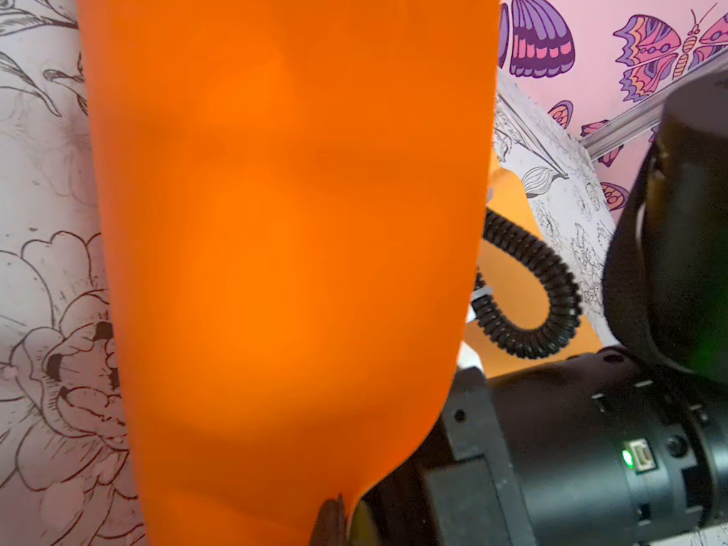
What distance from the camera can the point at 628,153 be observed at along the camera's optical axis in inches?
31.93

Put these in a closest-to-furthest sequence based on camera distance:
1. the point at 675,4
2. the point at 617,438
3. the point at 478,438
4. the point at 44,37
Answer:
the point at 478,438 < the point at 617,438 < the point at 44,37 < the point at 675,4

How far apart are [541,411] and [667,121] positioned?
0.078 metres

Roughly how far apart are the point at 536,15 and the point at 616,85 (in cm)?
23.0

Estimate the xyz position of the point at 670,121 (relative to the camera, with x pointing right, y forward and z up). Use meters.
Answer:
(0.070, 0.101, 0.032)

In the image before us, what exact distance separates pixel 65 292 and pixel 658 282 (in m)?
0.187

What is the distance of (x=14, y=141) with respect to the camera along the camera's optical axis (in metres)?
0.153

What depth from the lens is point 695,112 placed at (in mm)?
100

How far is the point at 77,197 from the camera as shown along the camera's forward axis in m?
0.161

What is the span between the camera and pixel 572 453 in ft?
0.395

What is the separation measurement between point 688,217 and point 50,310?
18.8 cm

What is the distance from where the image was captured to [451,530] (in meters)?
0.095

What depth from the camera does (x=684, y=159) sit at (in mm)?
96

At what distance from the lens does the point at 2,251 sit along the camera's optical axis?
13.8 cm

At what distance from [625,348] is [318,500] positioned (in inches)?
4.24

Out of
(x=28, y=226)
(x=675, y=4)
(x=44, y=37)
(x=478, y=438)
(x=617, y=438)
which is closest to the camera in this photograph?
(x=478, y=438)

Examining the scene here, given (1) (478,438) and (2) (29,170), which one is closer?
(1) (478,438)

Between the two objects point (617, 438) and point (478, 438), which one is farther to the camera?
point (617, 438)

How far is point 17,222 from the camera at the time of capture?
0.473 feet

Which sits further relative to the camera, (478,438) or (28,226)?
(28,226)

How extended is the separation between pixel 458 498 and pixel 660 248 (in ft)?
0.252

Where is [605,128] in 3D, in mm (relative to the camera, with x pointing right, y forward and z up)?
(446, 817, 251)

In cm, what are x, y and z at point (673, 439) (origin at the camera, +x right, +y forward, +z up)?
(8.6, 12.1, -4.4)
